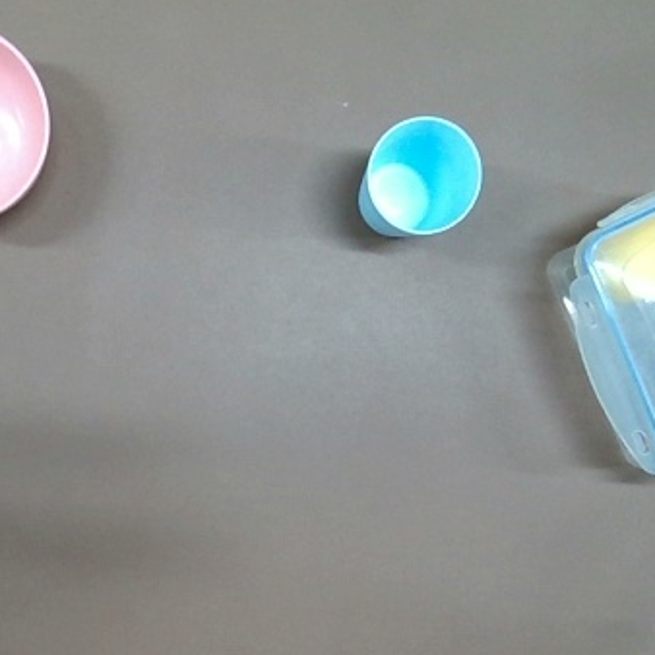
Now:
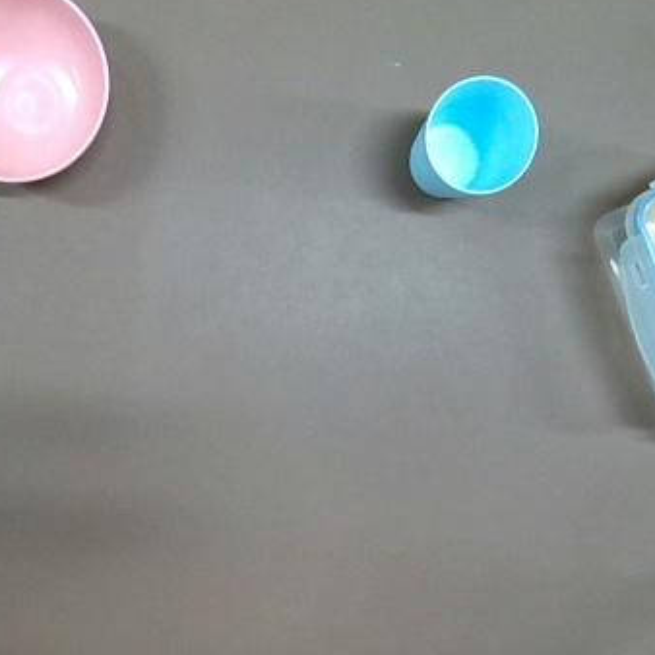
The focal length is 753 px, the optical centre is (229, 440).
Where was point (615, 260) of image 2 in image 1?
[567, 298]
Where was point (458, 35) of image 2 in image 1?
[404, 76]
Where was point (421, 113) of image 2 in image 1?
[367, 152]
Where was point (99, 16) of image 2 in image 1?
[42, 59]
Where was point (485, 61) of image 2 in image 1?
[428, 101]
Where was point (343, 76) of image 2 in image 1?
[290, 116]
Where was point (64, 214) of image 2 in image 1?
[9, 254]
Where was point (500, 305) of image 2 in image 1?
[453, 344]
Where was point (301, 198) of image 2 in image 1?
[249, 238]
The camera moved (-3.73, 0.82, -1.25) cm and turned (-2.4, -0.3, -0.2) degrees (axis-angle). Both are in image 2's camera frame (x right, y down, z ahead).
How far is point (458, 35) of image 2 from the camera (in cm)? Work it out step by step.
In image 1: (404, 76)
Lens distortion: small
Corrected for the turn = (404, 76) rotated by (2.4, 0.3, 0.2) degrees = (413, 36)
Shift in x = 413 − 458 = -45 px
Pixels from centre = 413 − 229 = 184 px
Depth = (focal length × move right − pixels from centre × move ahead) ÷ shift = (753 × (-3.73) − 184 × (-1.25)) ÷ (-45) = (-2808.69 − (-230)) ÷ (-45) = -2578.69 ÷ (-45) = 57.3 cm
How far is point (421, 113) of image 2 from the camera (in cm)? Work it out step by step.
In image 1: (367, 152)
Lens distortion: small
Corrected for the turn = (367, 152) rotated by (2.4, 0.3, 0.2) degrees = (375, 115)
Shift in x = 375 − 421 = -46 px
Pixels from centre = 375 − 229 = 146 px
Depth = (focal length × move right − pixels from centre × move ahead) ÷ shift = (753 × (-3.73) − 146 × (-1.25)) ÷ (-46) = (-2808.69 − (-182.5)) ÷ (-46) = -2626.19 ÷ (-46) = 57.1 cm
